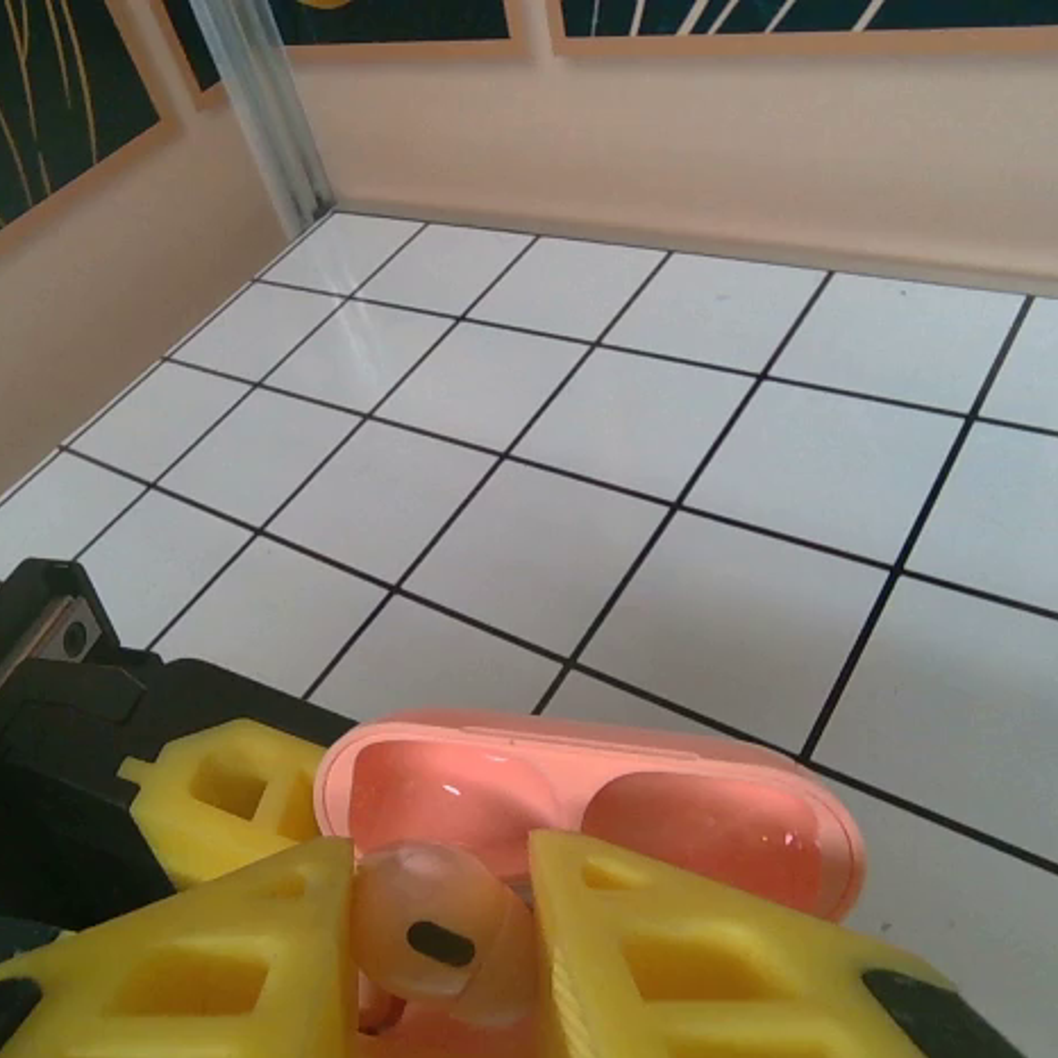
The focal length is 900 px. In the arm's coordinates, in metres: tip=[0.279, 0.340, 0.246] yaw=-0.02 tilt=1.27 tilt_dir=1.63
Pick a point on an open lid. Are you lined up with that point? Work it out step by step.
Open lid: pixel (605, 813)
Where the gripper would land, going straight down: (441, 885)
Error right in the image ≈ 0.018 m
Error up in the image ≈ 0.009 m
Image right, in the arm's axes = (cos(yaw), sin(yaw)) = (cos(-0.02), sin(-0.02)) = (1.000, -0.020)
Image up, in the arm's axes = (-sin(yaw), cos(yaw)) = (0.020, 1.000)
Move = error right · image right + error up · image up = 0.018 · (1.000, -0.020) + 0.009 · (0.020, 1.000) = (0.018, 0.009) m
Goal = tip + move = (0.279, 0.340) + (0.018, 0.009) = (0.297, 0.349) m
Length of the move = √(0.018² + 0.009²) = 0.02012 m
Lined up (within 0.02 m)? 0.02012 ≥ 0.02, so no
